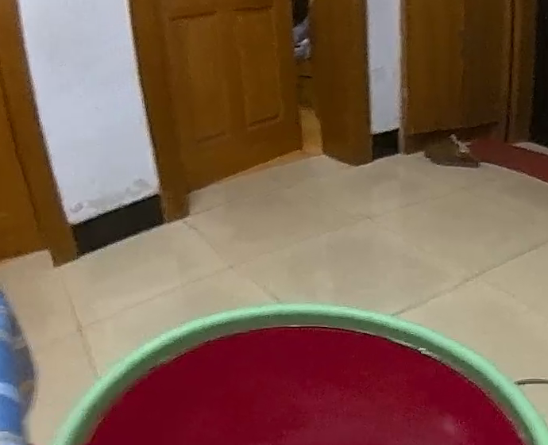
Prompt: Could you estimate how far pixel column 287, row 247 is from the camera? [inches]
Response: About 61.1 inches.

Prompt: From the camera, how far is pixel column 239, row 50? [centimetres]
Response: About 211.2 centimetres.

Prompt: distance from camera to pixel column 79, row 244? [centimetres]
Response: About 169.3 centimetres.

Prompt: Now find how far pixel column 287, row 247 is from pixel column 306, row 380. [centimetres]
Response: About 126.9 centimetres.

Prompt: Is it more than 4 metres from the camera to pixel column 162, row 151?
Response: No.

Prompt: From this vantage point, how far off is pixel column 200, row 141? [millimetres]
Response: About 2093 millimetres.

